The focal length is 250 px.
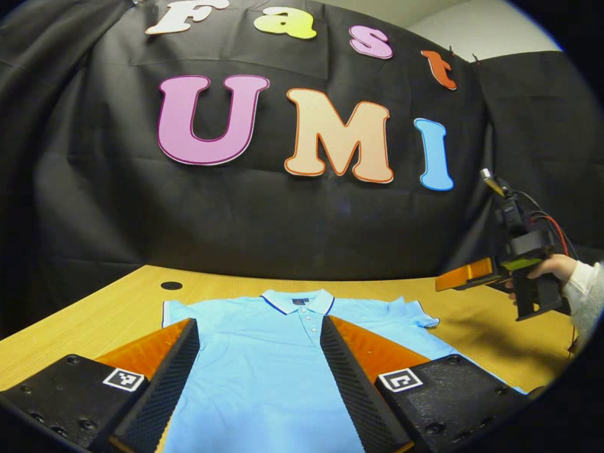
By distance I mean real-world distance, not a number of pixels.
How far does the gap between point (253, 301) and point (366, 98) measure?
2.319 feet

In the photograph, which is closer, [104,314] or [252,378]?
[252,378]

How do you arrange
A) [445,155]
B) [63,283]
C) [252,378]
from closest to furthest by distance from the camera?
[252,378] < [63,283] < [445,155]

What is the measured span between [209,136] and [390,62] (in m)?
0.702

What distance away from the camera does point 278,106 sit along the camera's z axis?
0.590 m

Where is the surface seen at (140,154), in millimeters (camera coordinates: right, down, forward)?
(-432, -223, 530)

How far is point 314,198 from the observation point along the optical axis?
2.112ft

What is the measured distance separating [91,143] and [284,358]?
787mm

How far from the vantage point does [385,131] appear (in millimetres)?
659

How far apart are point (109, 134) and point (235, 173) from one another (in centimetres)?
41.8

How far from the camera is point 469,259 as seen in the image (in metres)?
0.741

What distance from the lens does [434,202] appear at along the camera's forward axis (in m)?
0.718

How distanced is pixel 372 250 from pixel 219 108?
24.61 inches

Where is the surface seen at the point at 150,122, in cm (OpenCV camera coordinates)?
(-40.6, -32.7, 51.8)

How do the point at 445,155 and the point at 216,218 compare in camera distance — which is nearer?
the point at 216,218

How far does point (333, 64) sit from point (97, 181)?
2.716ft

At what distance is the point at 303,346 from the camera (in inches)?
12.50

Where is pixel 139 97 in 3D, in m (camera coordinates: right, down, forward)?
(-0.454, -0.428, 0.493)

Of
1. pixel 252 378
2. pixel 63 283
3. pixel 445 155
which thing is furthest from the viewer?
pixel 445 155

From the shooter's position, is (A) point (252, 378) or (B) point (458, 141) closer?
(A) point (252, 378)

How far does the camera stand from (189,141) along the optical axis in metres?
0.554

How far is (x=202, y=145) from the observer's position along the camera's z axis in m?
0.563

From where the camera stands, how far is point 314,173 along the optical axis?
2.075 ft
